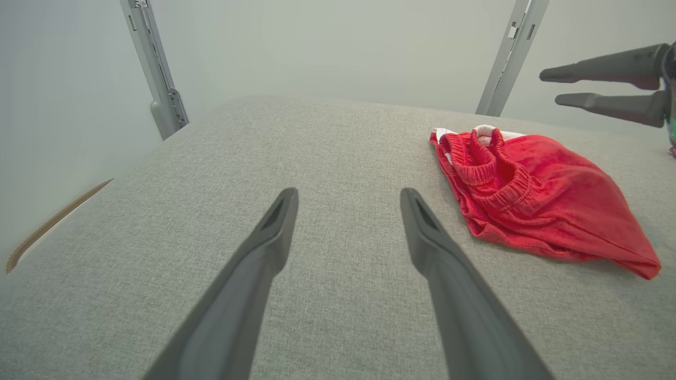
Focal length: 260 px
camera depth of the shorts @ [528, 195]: 208 mm
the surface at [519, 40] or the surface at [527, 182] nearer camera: the surface at [527, 182]
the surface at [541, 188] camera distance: 217 mm
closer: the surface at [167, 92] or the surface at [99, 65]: the surface at [99, 65]
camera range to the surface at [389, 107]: 473 mm
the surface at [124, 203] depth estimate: 256 mm
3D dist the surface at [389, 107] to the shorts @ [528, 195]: 310 mm
